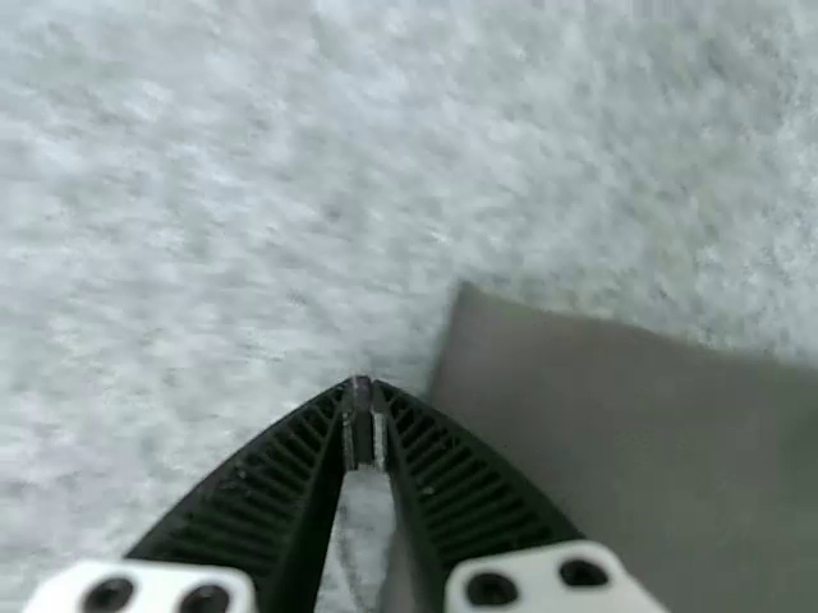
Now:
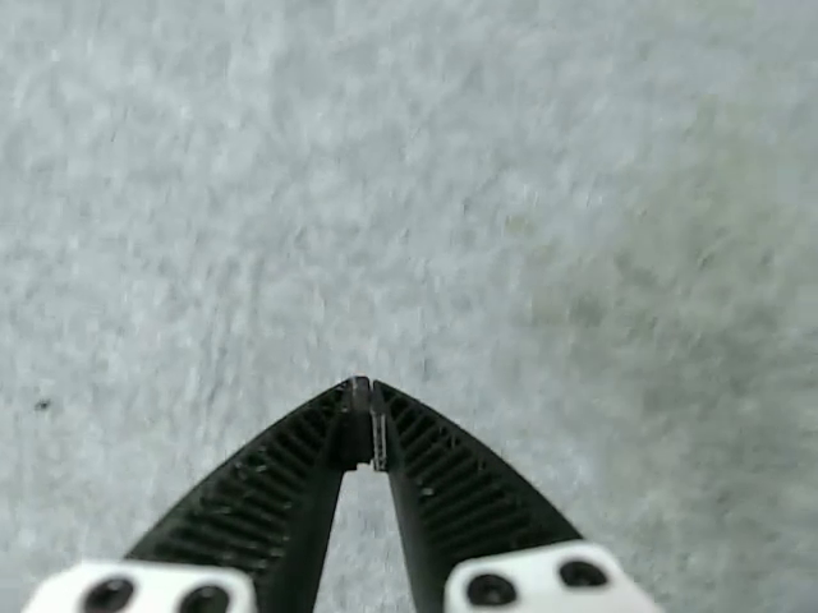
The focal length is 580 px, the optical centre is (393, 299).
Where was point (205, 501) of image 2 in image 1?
on the gripper
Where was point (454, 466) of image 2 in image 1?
on the gripper
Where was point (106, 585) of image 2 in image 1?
on the gripper
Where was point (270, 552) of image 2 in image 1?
on the gripper
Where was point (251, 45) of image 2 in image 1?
out of view
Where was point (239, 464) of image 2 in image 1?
on the gripper
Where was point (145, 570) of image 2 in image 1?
on the gripper
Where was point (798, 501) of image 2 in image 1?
out of view
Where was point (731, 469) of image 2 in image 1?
out of view
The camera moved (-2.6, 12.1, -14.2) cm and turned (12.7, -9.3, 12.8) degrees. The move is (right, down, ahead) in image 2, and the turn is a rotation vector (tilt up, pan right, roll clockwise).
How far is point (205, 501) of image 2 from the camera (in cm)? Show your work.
In image 1: it moves with the camera, so can't triangulate
Depth by eye ≈ 8.9 cm
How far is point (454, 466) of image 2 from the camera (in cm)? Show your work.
In image 1: it moves with the camera, so can't triangulate
Depth by eye ≈ 9.6 cm
